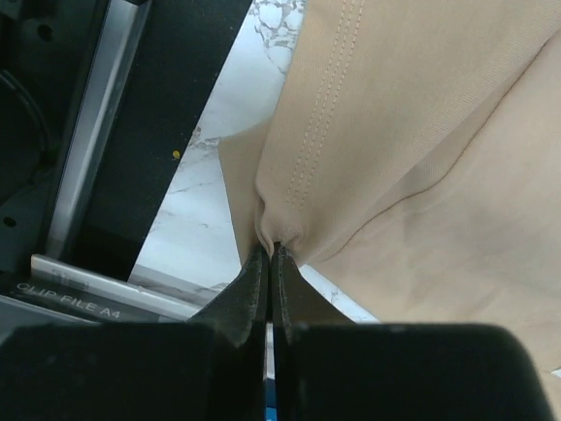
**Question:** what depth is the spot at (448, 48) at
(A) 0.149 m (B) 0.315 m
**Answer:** A

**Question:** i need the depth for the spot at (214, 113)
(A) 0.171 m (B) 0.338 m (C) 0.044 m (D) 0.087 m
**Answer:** A

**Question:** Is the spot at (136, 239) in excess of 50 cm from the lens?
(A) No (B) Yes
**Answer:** A

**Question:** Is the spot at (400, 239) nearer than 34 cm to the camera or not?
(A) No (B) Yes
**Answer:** B

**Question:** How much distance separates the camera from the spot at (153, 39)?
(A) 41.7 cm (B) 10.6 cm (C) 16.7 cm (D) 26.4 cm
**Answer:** C

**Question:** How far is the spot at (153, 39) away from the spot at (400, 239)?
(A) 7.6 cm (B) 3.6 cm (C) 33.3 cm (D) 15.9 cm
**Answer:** D

